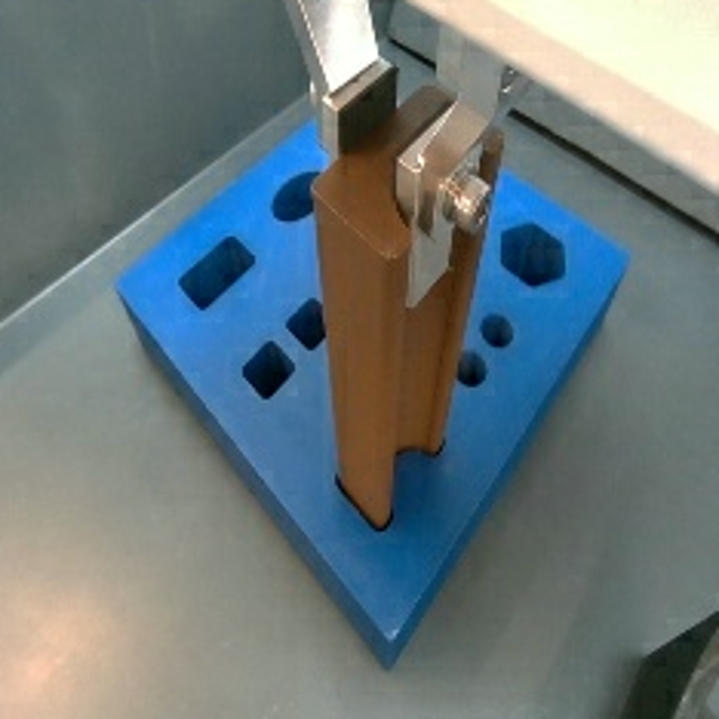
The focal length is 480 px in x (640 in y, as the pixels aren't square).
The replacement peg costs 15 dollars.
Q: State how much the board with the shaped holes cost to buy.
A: The photo can't show what the board cost.
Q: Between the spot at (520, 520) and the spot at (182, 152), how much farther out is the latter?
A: 13.2 centimetres
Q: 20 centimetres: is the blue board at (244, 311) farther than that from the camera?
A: yes
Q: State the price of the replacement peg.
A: The replacement peg costs 15 dollars.
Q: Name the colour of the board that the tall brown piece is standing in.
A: Blue
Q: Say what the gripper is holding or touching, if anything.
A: The gripper's metal fingers are holding a tall brown piece with a grooved side.
